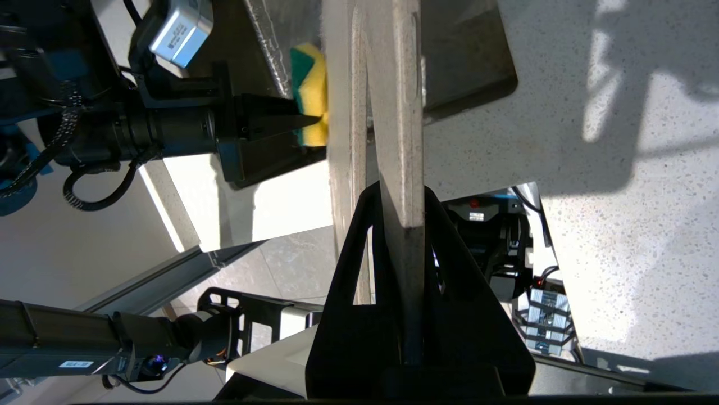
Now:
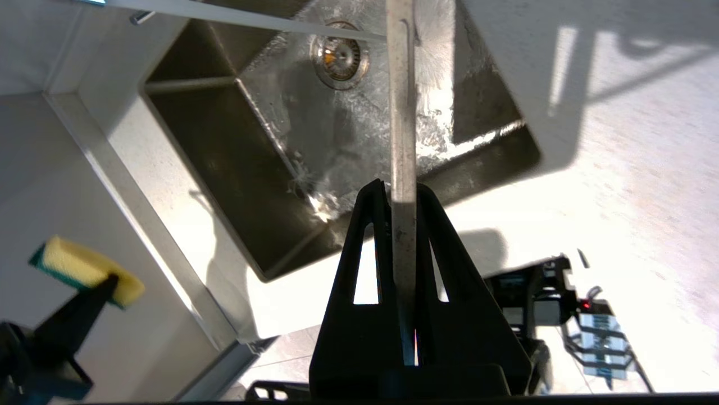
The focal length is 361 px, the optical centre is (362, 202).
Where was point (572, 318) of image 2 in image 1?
[523, 294]
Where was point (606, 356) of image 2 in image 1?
[547, 332]
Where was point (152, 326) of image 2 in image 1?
[117, 214]
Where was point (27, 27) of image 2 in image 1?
out of view
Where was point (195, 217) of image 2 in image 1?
hidden
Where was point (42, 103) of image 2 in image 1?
out of view
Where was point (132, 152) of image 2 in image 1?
[121, 38]
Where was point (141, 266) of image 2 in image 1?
hidden
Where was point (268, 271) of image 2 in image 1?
[241, 180]
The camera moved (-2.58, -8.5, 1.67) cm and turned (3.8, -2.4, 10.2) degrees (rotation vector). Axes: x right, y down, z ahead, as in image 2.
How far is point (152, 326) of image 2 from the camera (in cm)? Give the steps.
Match in image 1: (117, 214)
Lens distortion: small
Corrected for the turn = (117, 214) rotated by (-3.8, 2.4, -10.2) degrees = (144, 278)
Disparity in y = 278 - 326 = -48 px
Pixels from centre = 278 - 202 = 76 px
Depth = (focal length · move down - pixels from centre · move ahead) / disparity = (361 · (-8.5) - 76 · 1.67) / (-48) = (-3068.5 - 126.92) / (-48) = -3195.42 / (-48) = 66.6 cm
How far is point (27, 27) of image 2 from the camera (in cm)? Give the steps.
Match in image 1: out of view, so can't triangulate
Depth ≈ 58.8 cm
